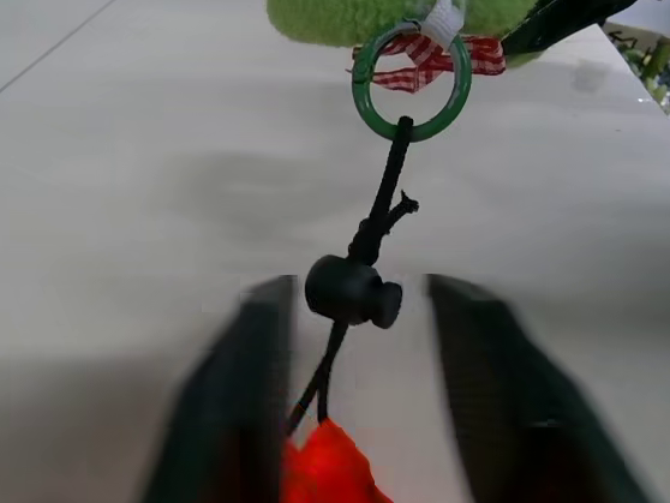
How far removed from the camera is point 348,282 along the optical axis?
10.7 cm

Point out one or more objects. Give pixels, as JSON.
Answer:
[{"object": "small green ring", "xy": [410, 79]}, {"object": "black cord toggle", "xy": [347, 292]}]

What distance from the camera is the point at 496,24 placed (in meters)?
0.10

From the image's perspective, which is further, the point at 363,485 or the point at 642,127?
the point at 642,127

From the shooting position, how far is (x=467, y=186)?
0.765 ft

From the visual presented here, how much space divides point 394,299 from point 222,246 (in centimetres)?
9.5

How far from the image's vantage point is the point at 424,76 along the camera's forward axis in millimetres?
120

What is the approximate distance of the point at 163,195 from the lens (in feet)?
0.65

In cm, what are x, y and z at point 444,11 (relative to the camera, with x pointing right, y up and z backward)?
(2.2, 4.9, -9.7)

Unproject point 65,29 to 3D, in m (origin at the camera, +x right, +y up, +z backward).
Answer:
(-0.175, 0.145, -0.299)

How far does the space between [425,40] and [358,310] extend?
0.200 feet

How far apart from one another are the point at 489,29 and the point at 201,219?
5.06 inches

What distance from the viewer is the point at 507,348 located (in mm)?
76

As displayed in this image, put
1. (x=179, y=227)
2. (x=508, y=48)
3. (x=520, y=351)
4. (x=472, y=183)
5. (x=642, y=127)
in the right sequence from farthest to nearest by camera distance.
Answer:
(x=642, y=127) → (x=472, y=183) → (x=179, y=227) → (x=508, y=48) → (x=520, y=351)

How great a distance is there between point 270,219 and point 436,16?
117mm

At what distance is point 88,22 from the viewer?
311 millimetres

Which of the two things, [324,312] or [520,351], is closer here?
[520,351]

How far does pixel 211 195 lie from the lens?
0.20 metres
